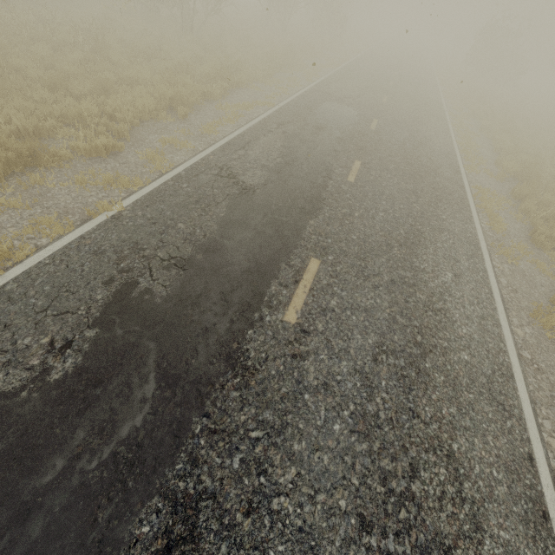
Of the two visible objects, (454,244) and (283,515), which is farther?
(454,244)

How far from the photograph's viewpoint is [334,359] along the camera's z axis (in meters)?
3.73

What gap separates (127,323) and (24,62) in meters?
9.92

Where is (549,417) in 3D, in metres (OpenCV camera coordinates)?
(4.04, 2.08, 4.12)

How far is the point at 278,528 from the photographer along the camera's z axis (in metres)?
2.48

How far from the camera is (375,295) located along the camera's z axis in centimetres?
472

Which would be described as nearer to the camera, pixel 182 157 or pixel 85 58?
pixel 182 157

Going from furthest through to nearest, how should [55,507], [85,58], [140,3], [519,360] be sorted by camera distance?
[140,3] > [85,58] > [519,360] > [55,507]

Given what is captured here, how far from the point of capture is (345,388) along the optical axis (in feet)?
11.5

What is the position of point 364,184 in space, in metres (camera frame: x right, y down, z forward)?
(2.34, -2.50, 7.44)

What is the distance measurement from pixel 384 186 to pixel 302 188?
8.46 feet

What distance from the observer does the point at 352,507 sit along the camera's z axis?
270 cm

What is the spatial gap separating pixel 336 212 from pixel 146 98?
6545 mm

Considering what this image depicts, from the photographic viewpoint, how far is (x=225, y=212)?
543 centimetres

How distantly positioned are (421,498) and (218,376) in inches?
98.4

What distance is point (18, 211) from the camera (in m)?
4.68

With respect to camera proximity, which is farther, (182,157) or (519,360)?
(182,157)

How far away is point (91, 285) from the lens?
378 cm

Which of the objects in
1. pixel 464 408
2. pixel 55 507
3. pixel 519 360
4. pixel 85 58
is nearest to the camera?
pixel 55 507

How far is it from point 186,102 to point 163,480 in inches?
393

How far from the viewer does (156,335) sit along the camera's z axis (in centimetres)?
345

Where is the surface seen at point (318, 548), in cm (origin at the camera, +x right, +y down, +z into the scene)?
(36, 239, 245)

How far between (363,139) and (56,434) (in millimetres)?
10880
